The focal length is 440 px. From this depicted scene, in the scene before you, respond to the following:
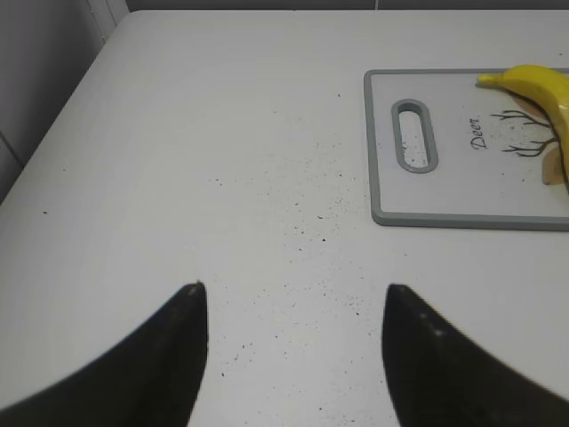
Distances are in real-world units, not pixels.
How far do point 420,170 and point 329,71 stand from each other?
187mm

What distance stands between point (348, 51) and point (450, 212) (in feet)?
0.886

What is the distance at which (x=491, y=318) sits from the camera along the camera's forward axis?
0.332m

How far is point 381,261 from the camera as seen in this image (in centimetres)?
36.8

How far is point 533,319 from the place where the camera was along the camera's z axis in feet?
1.078

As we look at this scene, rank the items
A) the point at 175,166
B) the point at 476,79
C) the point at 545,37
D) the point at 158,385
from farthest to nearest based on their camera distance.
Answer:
the point at 545,37, the point at 476,79, the point at 175,166, the point at 158,385

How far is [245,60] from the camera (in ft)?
1.842

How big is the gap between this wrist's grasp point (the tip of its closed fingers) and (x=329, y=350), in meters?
0.220

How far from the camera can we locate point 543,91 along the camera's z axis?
450 millimetres

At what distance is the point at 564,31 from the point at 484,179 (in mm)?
295

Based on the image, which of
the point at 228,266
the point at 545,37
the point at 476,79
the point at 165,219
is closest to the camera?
the point at 228,266

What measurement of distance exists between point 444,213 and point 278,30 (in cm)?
35.4

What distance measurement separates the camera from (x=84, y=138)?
1.600 ft

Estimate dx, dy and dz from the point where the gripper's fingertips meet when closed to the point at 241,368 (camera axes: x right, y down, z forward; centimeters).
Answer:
(-3.4, 8.8, 20.0)

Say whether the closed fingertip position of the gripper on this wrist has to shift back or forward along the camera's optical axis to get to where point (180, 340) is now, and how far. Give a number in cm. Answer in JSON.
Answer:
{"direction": "back", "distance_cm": 2.5}

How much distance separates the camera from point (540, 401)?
0.221 feet

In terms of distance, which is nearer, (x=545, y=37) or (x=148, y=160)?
(x=148, y=160)

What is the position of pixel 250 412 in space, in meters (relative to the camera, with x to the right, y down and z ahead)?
(-0.024, 0.146, 0.301)

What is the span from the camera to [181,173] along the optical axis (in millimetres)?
445

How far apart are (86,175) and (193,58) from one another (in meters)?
0.217

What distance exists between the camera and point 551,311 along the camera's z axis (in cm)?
33.1

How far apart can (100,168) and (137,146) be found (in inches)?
1.75

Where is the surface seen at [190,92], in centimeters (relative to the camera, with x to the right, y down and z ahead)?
(-11.3, -12.7, 52.7)

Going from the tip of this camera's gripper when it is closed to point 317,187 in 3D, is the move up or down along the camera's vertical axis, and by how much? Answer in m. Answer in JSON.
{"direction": "up", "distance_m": 0.047}

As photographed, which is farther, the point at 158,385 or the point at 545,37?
the point at 545,37

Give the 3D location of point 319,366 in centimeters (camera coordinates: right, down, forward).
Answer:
(2.5, 12.1, 31.7)

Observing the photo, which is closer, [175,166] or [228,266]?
[228,266]
